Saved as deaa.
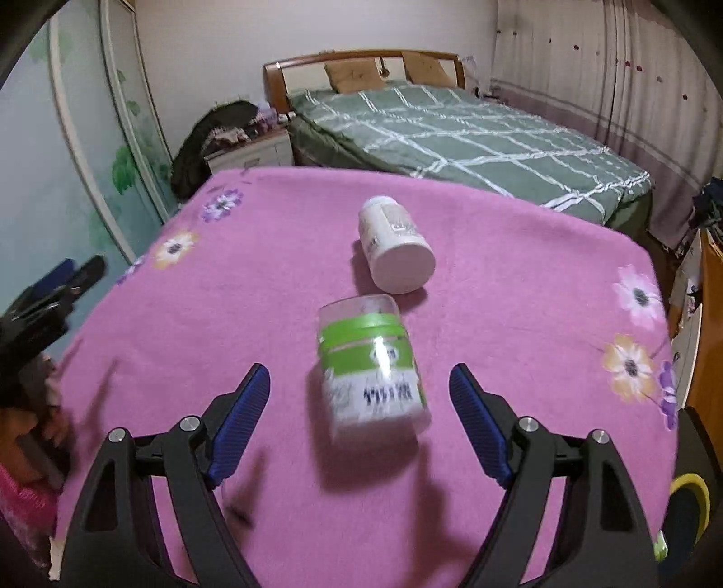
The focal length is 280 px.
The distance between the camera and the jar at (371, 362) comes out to 0.125 m.
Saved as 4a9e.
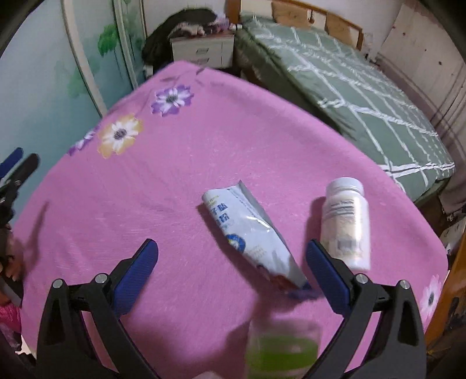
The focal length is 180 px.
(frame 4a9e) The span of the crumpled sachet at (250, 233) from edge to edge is 0.030 m.
